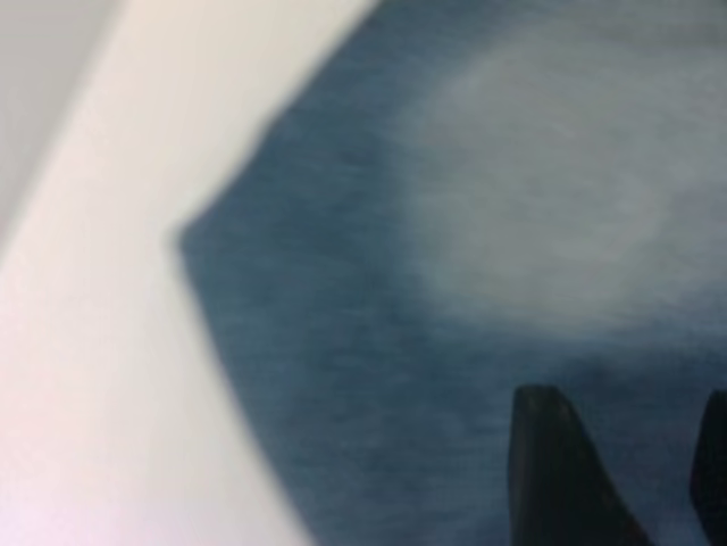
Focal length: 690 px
Which one is closer up, point (190, 510) or point (101, 150)? point (190, 510)
Which one is closer up, point (128, 179) or point (567, 439)? point (567, 439)
Which one is closer up, point (72, 137) or point (215, 505)? point (215, 505)
If I'm looking through this camera, how far away is point (78, 302) in millimeters? 262
Length of the straight line joining point (72, 137) and point (128, 179) in millimeters? 33
Q: distance between point (101, 150) and point (78, 302) in millimeters? 59
How far are point (190, 510) and point (567, 439) from each other in millimeters? 168
